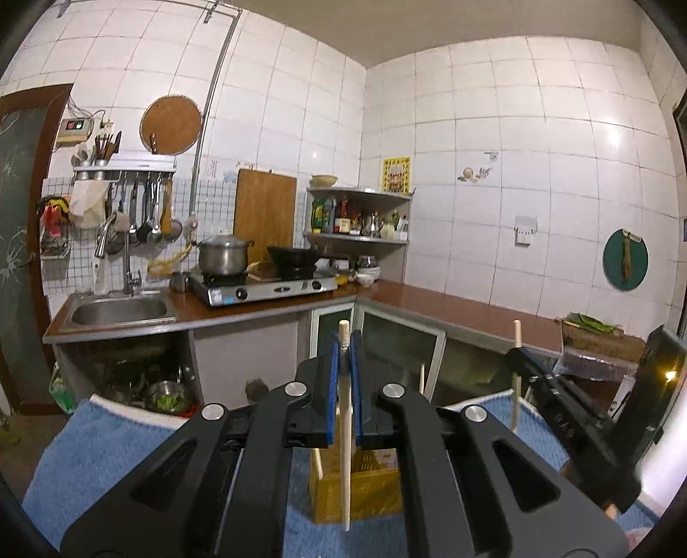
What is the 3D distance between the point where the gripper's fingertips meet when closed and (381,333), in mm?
1277

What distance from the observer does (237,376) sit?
3.483 ft

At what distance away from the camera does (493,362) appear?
96.5 centimetres

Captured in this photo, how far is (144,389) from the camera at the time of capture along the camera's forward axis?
886mm

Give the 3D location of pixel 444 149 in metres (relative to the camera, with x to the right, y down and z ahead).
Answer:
(0.685, -0.842, 1.565)

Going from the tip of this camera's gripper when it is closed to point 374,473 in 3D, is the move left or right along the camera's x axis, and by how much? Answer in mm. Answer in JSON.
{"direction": "right", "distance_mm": 32}

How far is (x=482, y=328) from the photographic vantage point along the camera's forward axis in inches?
39.78

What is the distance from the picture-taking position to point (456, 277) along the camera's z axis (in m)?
1.592

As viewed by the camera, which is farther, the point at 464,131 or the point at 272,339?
the point at 464,131

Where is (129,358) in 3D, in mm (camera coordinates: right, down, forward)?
(-798, 316, 714)

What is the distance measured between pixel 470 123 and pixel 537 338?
136.8 centimetres

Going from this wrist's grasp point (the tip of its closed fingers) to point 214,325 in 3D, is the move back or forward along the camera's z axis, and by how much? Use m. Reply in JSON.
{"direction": "forward", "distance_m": 0.813}

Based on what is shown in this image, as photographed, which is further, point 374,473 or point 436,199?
point 436,199

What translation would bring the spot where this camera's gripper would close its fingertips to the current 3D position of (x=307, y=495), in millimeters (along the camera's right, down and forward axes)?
(-50, 279, 145)

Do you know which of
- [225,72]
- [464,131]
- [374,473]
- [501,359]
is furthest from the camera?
[464,131]

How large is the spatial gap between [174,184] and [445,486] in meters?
1.501

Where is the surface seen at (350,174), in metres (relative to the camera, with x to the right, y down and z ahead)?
(0.055, -0.800, 2.045)

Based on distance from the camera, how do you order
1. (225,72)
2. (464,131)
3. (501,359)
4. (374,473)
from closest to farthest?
(374,473), (501,359), (225,72), (464,131)

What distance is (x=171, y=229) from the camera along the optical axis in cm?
112.2

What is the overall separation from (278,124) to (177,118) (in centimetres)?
68.1

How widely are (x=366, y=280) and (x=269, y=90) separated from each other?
1.441 meters

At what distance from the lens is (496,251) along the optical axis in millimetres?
1395

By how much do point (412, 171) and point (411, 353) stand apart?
4.096 feet

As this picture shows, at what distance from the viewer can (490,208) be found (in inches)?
55.00

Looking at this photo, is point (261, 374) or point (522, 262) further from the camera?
point (522, 262)

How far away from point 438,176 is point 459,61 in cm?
98.2

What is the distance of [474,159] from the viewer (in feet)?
4.678
